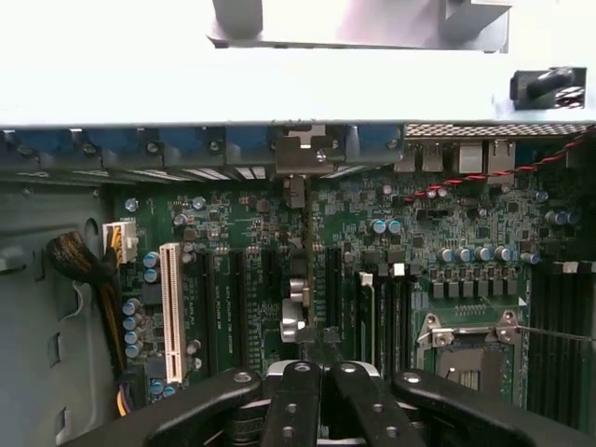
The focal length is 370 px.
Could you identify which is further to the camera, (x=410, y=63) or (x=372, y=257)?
(x=372, y=257)

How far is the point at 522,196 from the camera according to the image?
9.73 inches

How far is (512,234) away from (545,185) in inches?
1.57

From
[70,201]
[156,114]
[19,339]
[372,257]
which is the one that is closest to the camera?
[156,114]

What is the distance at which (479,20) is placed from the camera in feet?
0.751

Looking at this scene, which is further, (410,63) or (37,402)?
(37,402)

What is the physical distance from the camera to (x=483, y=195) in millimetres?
244

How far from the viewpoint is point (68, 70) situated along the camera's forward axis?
0.079 metres

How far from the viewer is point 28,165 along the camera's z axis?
0.396 ft

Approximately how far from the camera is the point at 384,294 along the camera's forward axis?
23.9 centimetres

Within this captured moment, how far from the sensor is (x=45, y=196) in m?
0.168

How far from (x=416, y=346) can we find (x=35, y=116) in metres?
0.242

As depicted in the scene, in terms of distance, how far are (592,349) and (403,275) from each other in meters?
0.160

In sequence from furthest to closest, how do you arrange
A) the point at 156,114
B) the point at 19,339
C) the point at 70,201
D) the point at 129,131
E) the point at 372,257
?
1. the point at 372,257
2. the point at 70,201
3. the point at 19,339
4. the point at 129,131
5. the point at 156,114

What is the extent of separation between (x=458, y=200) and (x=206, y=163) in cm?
18.2

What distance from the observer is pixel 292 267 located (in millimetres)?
181

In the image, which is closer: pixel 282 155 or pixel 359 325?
pixel 282 155

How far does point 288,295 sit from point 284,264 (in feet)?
0.066

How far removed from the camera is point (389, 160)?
5.12 inches

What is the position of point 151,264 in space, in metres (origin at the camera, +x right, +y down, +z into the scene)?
(-0.090, 0.023, 0.225)

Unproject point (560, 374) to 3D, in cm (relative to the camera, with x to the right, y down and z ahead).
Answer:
(18.7, 10.4, 25.7)

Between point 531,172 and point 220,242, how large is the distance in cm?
21.3

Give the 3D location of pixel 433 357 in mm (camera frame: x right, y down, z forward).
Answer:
(93, 88, 249)
